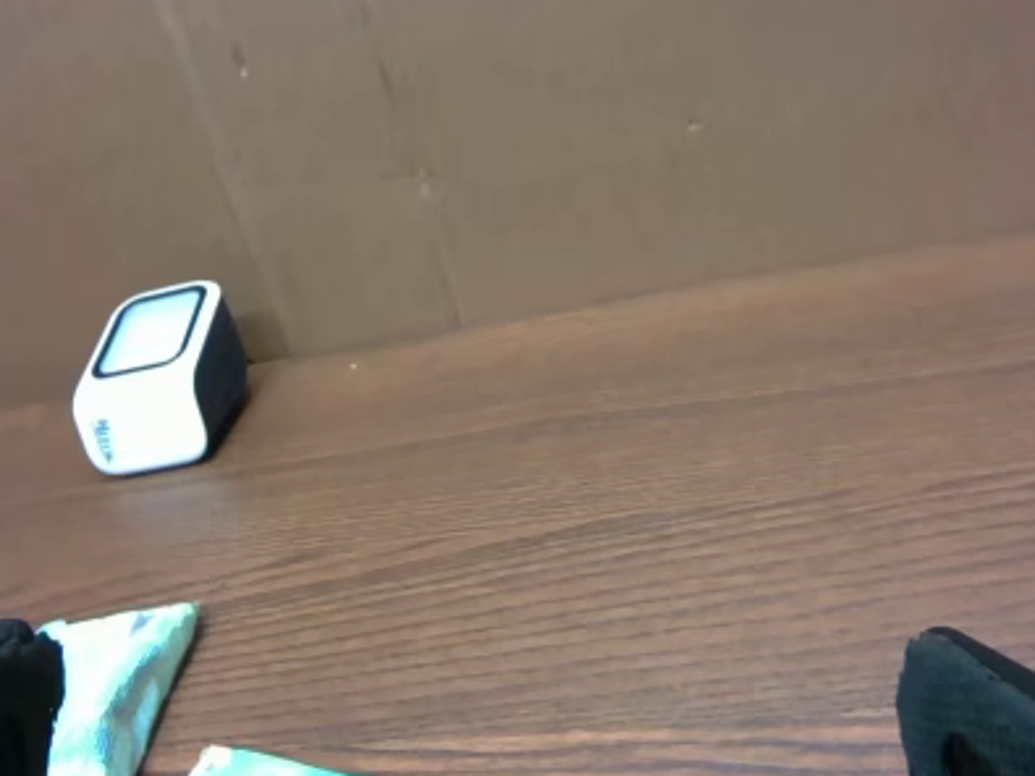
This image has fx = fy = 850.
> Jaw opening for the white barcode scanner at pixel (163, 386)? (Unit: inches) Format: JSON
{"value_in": 4.7}
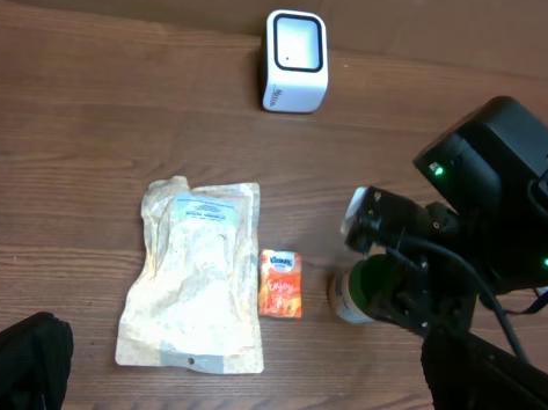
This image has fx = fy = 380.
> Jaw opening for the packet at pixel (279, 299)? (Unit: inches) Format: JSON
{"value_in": 1.9}
